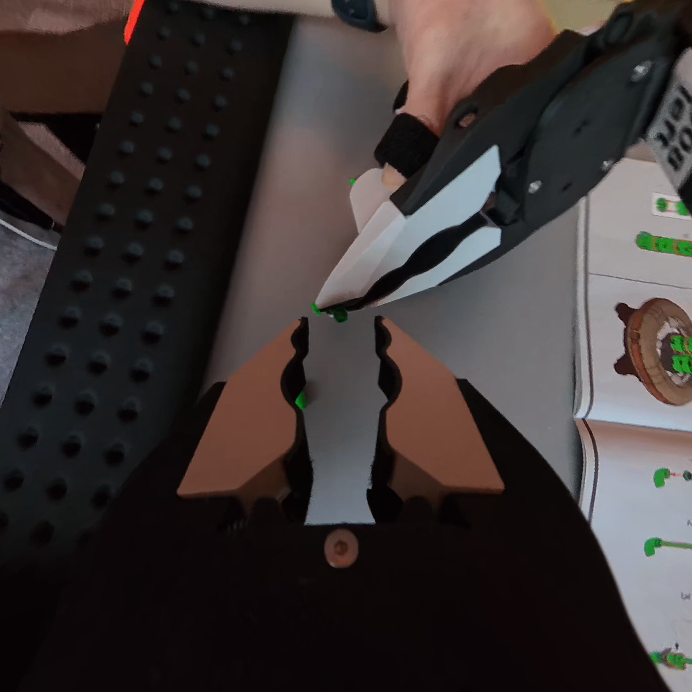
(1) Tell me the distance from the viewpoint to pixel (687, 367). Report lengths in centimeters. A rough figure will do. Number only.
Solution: 19
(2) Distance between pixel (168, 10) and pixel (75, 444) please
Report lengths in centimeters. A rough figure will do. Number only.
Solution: 28
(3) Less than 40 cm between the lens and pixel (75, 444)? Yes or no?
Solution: yes
